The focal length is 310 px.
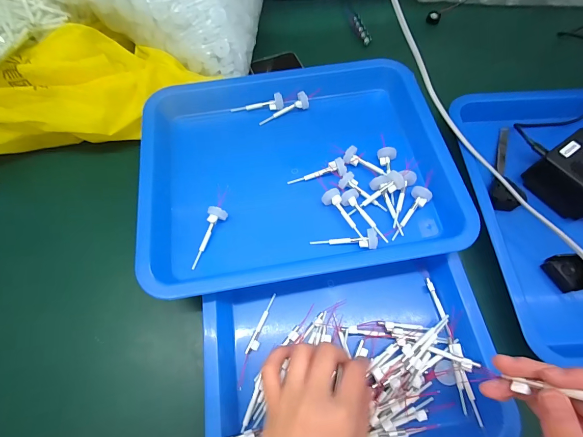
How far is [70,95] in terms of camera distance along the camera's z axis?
358 mm

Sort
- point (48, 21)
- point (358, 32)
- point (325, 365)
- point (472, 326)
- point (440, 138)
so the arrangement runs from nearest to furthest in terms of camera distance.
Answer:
point (325, 365) < point (472, 326) < point (440, 138) < point (48, 21) < point (358, 32)

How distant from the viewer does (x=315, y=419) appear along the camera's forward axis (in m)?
0.202

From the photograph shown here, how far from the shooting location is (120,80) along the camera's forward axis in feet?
1.245

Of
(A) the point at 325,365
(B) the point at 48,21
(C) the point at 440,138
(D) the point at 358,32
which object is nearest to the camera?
(A) the point at 325,365

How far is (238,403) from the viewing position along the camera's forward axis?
287 millimetres

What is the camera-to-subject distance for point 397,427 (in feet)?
0.889

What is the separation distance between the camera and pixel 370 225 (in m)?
0.312

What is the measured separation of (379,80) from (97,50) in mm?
359

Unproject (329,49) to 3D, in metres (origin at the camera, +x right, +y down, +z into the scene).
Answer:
(0.064, -0.279, 0.506)

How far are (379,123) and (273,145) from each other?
5.19 inches

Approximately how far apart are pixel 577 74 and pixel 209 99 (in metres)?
0.578

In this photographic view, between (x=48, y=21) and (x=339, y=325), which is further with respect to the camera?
(x=48, y=21)

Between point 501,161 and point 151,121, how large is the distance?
17.02 inches

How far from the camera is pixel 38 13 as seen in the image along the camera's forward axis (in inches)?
14.57

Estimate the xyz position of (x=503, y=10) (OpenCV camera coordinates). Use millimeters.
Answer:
(374, -367, 540)

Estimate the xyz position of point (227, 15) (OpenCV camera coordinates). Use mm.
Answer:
(-83, -266, 400)

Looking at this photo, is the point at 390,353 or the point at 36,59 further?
the point at 36,59

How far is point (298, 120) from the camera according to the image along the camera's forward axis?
1.266ft

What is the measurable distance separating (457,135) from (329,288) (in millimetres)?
241

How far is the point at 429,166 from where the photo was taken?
339 mm

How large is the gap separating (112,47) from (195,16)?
0.117 meters

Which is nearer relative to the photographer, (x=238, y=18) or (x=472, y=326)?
(x=472, y=326)
